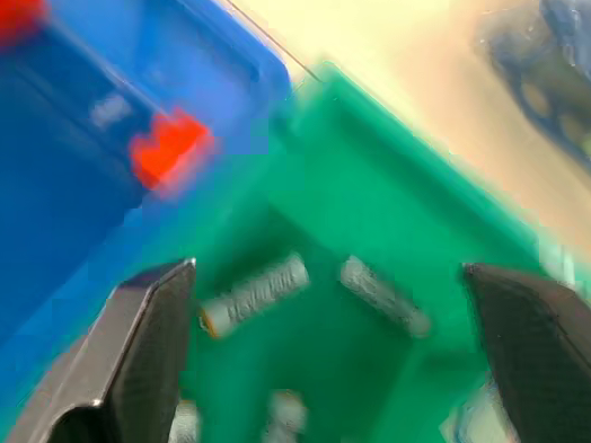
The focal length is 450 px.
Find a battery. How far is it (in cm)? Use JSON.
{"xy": [221, 315], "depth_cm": 17.1}
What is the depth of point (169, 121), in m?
0.187
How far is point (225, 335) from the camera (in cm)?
17.6
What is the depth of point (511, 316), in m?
0.079
